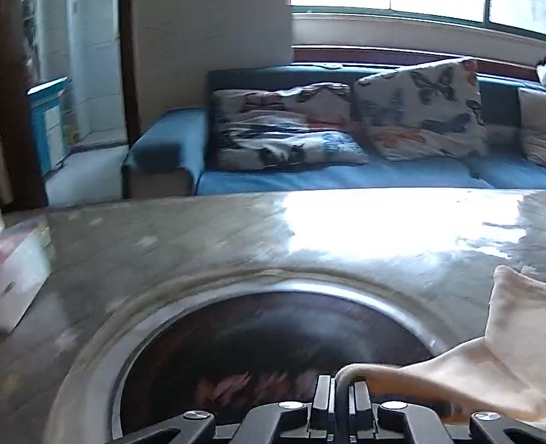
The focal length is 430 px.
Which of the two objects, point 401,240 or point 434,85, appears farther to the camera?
point 434,85

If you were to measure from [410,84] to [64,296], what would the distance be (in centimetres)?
175.9

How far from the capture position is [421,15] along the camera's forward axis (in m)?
2.48

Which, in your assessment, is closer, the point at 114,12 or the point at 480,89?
the point at 480,89

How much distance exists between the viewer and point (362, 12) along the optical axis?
2461 mm

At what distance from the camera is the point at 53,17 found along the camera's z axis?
3.31 metres

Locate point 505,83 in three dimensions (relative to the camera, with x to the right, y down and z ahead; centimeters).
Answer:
(112.3, -74.2, 188.4)

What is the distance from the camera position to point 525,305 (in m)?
0.31

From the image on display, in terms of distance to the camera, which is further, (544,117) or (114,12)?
(114,12)

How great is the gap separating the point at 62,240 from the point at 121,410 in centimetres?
29.0

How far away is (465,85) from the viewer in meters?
1.79

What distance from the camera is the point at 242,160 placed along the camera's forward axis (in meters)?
1.61

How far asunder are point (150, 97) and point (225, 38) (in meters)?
0.44

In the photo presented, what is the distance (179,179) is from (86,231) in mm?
802

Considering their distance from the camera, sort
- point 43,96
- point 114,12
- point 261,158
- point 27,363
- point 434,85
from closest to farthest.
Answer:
point 27,363, point 261,158, point 434,85, point 43,96, point 114,12

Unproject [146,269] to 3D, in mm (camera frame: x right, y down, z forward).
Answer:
(-123, 42, 406)

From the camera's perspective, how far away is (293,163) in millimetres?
1619

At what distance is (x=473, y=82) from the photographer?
1.79m

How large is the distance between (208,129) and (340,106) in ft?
1.86

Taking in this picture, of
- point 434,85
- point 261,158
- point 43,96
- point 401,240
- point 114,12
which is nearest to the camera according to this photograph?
point 401,240

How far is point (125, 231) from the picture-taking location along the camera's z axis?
1.594ft

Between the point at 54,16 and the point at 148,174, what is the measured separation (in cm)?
318.9

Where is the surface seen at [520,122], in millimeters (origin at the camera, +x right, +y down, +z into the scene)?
(1214, -544, 1895)
